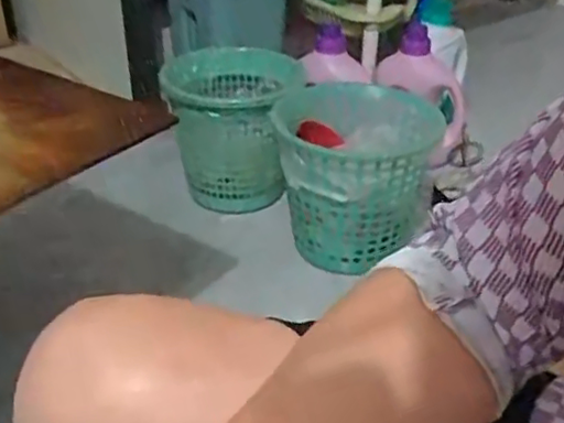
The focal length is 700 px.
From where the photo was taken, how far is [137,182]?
3.691 feet

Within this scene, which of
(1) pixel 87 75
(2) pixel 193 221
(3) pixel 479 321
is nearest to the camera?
(3) pixel 479 321

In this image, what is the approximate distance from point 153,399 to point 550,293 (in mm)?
178

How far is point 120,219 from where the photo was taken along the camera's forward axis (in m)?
1.148

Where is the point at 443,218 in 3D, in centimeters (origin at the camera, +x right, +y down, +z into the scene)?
(7.8, 0.3, 34.0)

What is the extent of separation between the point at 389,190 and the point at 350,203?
0.057 metres

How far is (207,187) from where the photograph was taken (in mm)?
1177

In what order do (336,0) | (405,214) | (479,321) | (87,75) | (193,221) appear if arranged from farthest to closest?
(87,75) > (336,0) > (193,221) > (405,214) > (479,321)

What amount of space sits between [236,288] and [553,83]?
3.639ft

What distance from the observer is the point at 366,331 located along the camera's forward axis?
0.976 ft

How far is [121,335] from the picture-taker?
0.323m

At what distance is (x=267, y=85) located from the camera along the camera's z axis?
130.5 centimetres

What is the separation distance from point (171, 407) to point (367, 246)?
762 millimetres

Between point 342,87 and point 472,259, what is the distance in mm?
797

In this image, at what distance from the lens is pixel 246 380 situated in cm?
32.0

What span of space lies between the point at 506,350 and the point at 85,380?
0.616 feet

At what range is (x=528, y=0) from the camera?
6.514ft

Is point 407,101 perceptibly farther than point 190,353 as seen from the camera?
Yes

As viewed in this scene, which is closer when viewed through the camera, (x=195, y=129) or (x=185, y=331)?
(x=185, y=331)

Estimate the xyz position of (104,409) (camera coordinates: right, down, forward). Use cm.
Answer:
(-7.9, 8.8, 30.8)

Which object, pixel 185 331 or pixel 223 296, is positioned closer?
pixel 185 331

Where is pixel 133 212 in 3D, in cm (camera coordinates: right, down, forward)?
(-24.7, 0.1, 116.3)

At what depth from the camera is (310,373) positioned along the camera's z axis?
28.3cm
